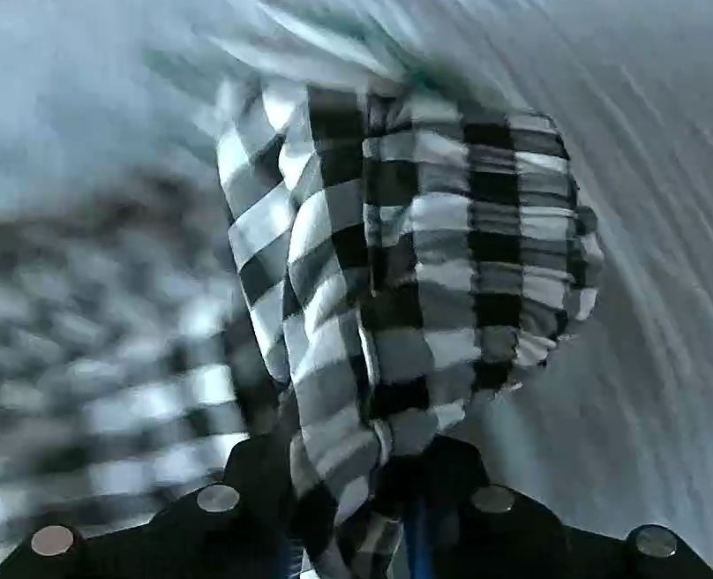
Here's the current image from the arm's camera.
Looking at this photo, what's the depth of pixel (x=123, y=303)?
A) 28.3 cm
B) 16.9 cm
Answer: B) 16.9 cm
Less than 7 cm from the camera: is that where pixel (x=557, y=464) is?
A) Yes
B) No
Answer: B) No
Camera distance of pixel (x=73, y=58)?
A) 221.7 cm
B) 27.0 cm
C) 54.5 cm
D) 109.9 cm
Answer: B) 27.0 cm
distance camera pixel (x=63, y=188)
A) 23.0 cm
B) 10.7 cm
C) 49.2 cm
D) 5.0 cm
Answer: A) 23.0 cm
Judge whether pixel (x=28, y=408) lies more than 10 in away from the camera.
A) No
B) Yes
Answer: A) No
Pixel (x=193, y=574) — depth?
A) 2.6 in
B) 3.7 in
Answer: A) 2.6 in
